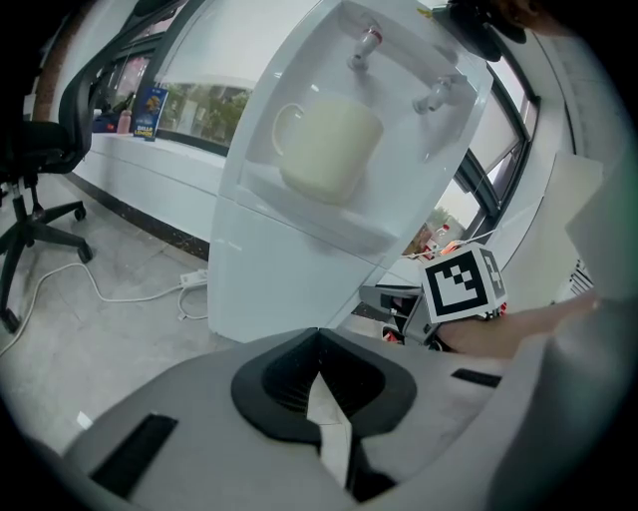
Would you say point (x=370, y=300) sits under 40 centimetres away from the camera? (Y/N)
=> Y
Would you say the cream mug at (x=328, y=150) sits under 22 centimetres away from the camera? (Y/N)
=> Y
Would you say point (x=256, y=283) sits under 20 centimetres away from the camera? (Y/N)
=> N
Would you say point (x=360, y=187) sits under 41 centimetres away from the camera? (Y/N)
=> Y
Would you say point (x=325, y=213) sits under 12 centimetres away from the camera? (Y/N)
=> N
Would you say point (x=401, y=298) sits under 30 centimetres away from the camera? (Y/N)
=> Y
